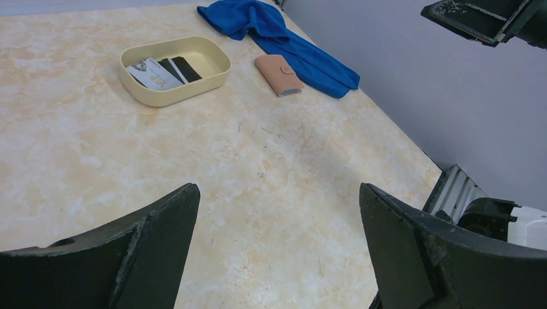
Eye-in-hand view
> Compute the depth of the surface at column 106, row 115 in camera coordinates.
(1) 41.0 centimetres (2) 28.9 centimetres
1
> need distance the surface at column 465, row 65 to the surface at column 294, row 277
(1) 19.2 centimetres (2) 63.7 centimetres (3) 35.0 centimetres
2
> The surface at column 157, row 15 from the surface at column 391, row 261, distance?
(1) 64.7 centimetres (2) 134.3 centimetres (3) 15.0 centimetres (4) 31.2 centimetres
1
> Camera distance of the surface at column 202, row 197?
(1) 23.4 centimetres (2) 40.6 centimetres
2
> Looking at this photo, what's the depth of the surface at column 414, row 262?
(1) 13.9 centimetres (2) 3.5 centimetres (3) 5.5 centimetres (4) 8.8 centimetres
4
